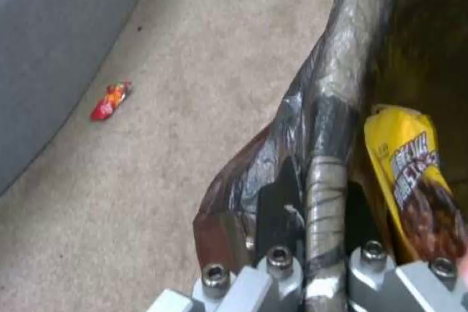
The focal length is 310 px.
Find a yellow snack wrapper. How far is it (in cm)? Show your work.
Position in the image: (432, 230)
Edges: (382, 194), (442, 175)
Span in the image = sqrt((442 - 382)^2 + (194 - 175)^2) = 63 px
True span: about 4.3 cm
Depth = focal length * true span / span in the image = 310 * 4.3 / 63 = 21.2 cm
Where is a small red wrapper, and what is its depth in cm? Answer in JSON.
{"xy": [116, 93], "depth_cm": 56.7}
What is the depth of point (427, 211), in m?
0.200
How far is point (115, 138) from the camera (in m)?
0.529
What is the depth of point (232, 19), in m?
0.692
